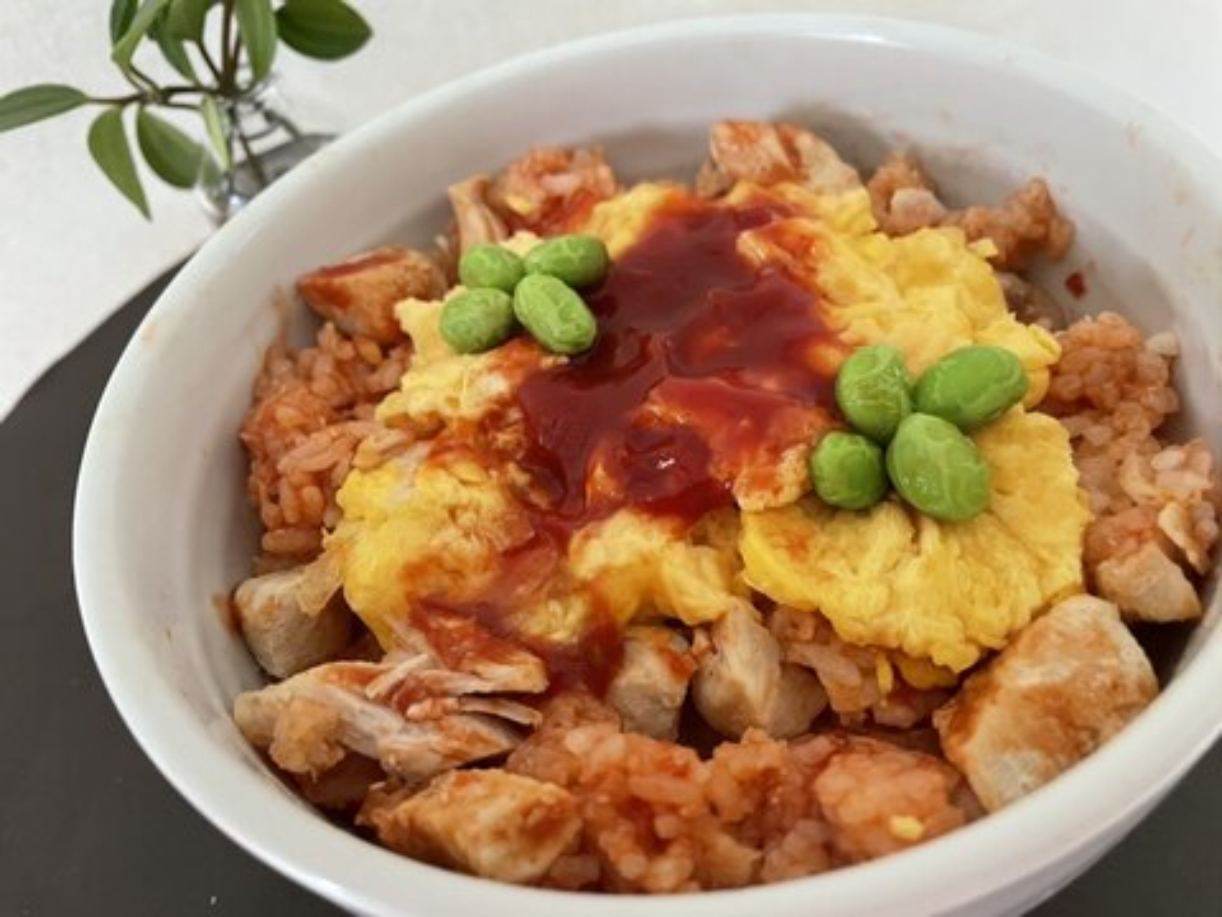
Prompt: need distance the red ketchup sauce near 658,408 to the browned chicken chunk near 1047,701
[A] 8.1 in
[B] 3.7 in
[C] 5.4 in
[D] 2.5 in
Response: [D] 2.5 in

Prompt: which is deeper the clear glass vase or the grilled chicken piece near 380,717
[A] the grilled chicken piece
[B] the clear glass vase
Response: [B] the clear glass vase

Prompt: Estimate the distance from the camera to the fluffy scrambled egg near 737,551.
[A] 40.6 in
[B] 21.1 in
[C] 10.9 in
[D] 78.4 in
Response: [C] 10.9 in

Prompt: Length of the straight line joining the edamame pod bean near 973,385 and the fluffy scrambled egg near 737,551?
[A] 2.6 in
[B] 1.4 in
[C] 4.9 in
[D] 0.7 in
Response: [B] 1.4 in

Prompt: The browned chicken chunk near 1047,701: less than 5 in from camera?
[A] No
[B] Yes
Response: [A] No

Prompt: How much distance separates the camera from the red ketchup sauce near 658,408?
[A] 2.7 in
[B] 11.2 in
[C] 5.5 in
Response: [B] 11.2 in

